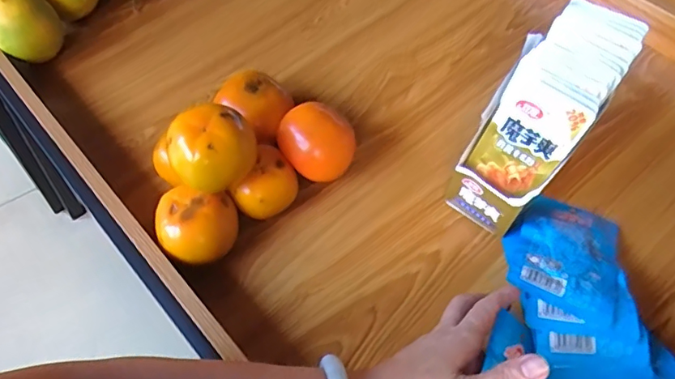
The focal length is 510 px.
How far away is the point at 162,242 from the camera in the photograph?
0.482 m

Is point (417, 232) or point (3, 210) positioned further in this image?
point (3, 210)

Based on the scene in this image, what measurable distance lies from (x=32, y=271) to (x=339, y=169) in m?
1.131

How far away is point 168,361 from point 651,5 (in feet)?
2.278

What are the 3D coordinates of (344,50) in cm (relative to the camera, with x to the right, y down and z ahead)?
(0.9, -17.7, 65.7)

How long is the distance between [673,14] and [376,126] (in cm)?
40.2

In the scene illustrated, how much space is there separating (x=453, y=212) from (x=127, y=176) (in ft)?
1.197

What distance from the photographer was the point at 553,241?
48.5 centimetres

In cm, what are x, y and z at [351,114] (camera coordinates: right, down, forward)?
(1.6, -8.7, 60.0)

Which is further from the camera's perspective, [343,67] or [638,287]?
[343,67]

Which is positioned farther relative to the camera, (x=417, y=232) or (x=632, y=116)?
(x=632, y=116)

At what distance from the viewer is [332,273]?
0.505 m

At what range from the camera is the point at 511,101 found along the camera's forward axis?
1.497ft

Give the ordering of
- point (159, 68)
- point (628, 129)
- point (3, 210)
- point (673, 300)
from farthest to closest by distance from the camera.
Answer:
point (3, 210) → point (159, 68) → point (628, 129) → point (673, 300)

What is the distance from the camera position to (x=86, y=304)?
133.2 cm

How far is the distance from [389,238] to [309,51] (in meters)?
0.280

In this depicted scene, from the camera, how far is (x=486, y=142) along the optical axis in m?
0.484

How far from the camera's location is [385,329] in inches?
18.77

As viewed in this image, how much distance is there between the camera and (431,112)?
0.609m

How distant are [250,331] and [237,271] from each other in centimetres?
6.1

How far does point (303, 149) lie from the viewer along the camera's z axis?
0.510m

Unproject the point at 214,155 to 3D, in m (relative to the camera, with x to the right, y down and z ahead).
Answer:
(-0.110, -0.031, 0.452)

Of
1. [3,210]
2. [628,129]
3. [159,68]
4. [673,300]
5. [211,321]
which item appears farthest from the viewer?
[3,210]
